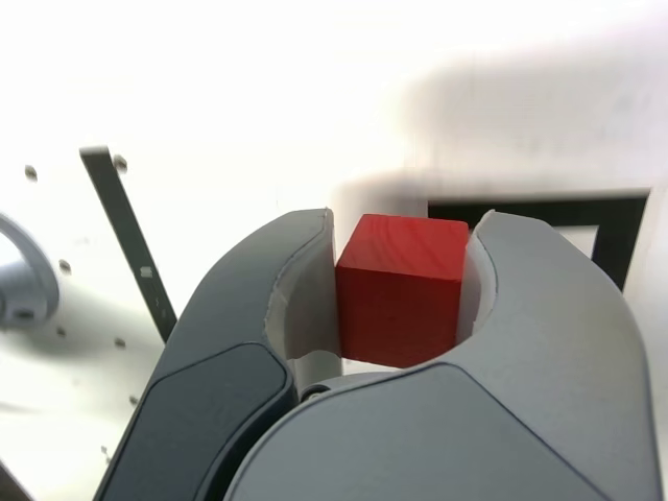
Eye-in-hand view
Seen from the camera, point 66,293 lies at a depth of 290 millimetres.
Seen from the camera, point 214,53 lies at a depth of 188 millimetres.
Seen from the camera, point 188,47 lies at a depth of 189 millimetres.
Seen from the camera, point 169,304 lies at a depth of 275 millimetres.
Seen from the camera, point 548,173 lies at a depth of 186 millimetres.
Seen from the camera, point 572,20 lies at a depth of 156 millimetres.
